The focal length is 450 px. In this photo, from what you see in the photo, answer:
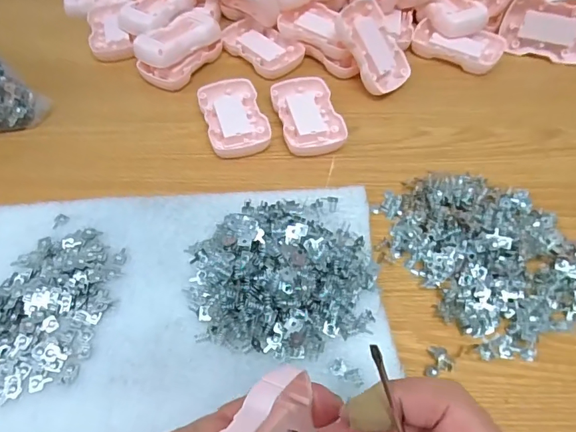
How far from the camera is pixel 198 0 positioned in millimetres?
519

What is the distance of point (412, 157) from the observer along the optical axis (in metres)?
0.404

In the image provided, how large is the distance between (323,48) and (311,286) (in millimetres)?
268

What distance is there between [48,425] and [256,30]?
420mm

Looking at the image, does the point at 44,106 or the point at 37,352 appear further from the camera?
the point at 44,106

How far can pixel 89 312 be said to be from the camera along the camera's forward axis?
1.003 feet

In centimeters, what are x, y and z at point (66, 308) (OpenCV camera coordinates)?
(-15.5, 6.4, 30.7)

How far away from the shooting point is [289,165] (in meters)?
0.400

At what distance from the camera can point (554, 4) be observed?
18.24 inches

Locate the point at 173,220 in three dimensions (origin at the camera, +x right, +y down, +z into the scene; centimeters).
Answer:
(-9.1, 0.3, 35.3)

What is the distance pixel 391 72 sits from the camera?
0.458 metres

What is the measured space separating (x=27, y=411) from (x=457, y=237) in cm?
31.3

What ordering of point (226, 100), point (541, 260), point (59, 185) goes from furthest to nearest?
point (226, 100) > point (59, 185) > point (541, 260)

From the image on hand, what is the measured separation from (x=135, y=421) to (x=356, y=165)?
0.263 metres

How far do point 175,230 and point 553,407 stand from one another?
0.281 m

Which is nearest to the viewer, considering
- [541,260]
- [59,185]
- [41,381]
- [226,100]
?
[41,381]

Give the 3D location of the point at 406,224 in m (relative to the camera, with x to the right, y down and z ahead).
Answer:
(0.092, 0.007, 0.356)

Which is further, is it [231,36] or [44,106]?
[231,36]

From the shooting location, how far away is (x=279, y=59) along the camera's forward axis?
467mm

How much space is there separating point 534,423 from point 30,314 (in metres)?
0.334

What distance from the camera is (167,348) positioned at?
0.968 feet

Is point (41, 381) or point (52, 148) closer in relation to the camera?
point (41, 381)

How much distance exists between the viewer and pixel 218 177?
39.5 centimetres
